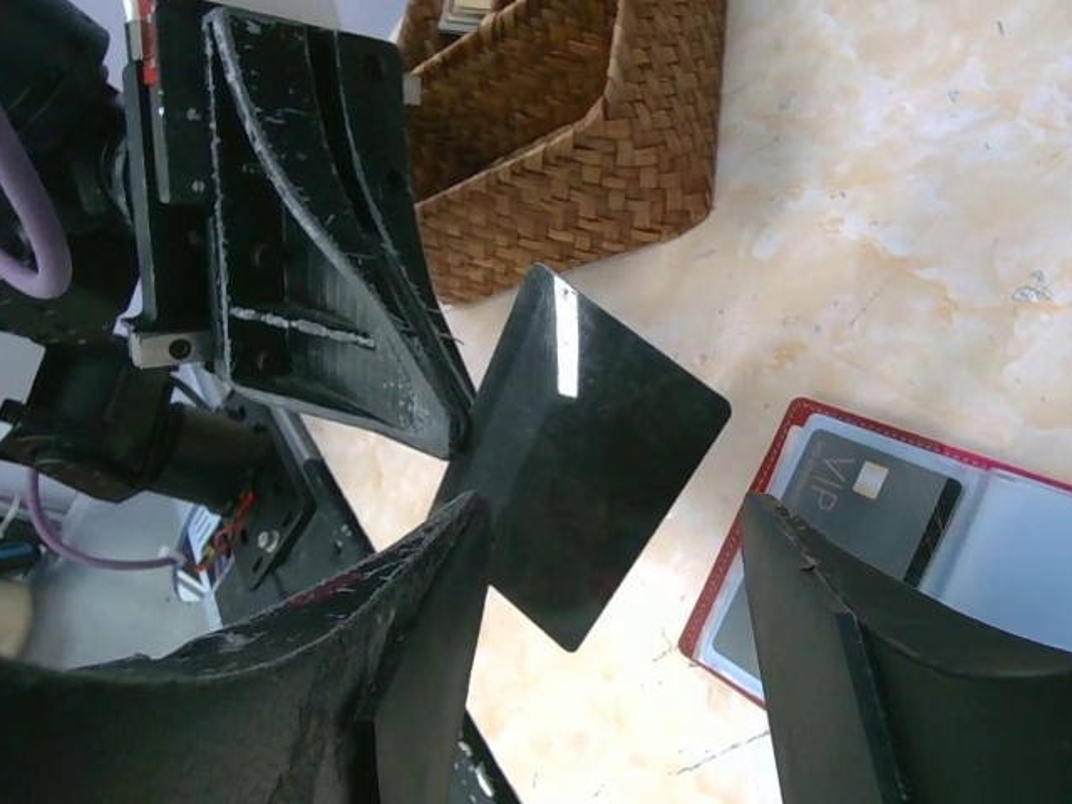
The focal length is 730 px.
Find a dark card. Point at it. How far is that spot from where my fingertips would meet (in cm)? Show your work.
Where the fingertips would meet: at (619, 507), depth ≈ 14.9 cm
Dark card: at (876, 501), depth ≈ 23.4 cm
Ahead = object depth - fingertip depth = 23.4 - 14.9 = 8.5 cm
Right of the fingertips ≈ 8.1 cm
Down from the fingertips ≈ 1.0 cm
Straight-line distance = √(ahead² + right² + down²) = √(8.5² + 8.1² + 1.0²) = 11.8 cm
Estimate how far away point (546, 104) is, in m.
0.414
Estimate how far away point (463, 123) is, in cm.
43.8
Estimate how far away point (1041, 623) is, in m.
0.193
